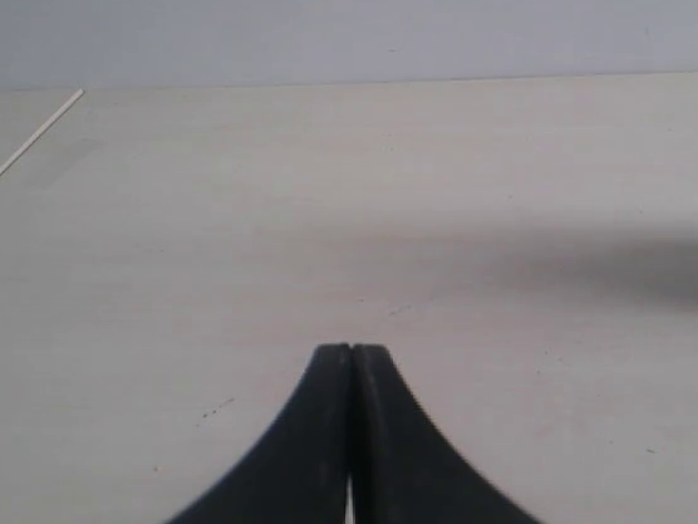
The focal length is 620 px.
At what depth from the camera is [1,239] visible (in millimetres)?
463

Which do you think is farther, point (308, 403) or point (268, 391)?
point (268, 391)

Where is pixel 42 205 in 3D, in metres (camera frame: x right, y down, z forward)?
(-0.246, -0.046, 0.498)

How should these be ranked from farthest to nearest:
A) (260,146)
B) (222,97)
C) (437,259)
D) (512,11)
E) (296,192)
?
(222,97) > (512,11) > (260,146) > (296,192) > (437,259)

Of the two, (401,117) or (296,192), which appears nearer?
(296,192)

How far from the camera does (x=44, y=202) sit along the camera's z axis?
49.9 centimetres

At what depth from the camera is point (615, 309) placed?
0.369 metres

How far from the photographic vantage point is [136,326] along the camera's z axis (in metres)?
0.382

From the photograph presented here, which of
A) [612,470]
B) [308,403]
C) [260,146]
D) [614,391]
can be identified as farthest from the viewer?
[260,146]

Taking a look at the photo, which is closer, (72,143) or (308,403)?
(308,403)

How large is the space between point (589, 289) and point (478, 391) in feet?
0.358

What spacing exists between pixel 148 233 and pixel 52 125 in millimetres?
242

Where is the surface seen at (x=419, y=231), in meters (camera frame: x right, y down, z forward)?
(0.051, -0.022, 0.439)

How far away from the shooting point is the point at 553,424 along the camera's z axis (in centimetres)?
31.1

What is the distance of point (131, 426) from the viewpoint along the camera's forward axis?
32.5cm

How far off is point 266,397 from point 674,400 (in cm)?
20.8

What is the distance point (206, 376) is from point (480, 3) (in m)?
0.449

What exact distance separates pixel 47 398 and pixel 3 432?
1.00 inches

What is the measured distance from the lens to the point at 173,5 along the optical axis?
0.612m

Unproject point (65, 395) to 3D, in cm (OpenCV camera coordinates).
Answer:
(-15.4, 7.2, 34.4)

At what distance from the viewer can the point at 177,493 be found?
295mm

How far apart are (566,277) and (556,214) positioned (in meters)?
0.069

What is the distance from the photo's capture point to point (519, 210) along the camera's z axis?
0.452 m
